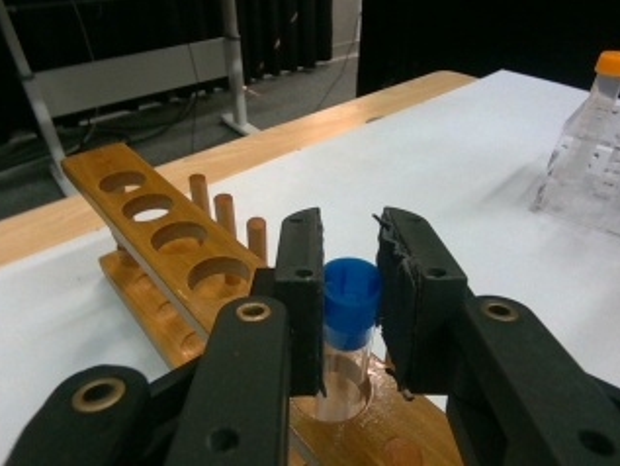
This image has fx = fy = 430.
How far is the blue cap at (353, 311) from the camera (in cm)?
9.6
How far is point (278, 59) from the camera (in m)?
2.415
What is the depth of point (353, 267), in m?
0.095
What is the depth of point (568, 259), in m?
0.295
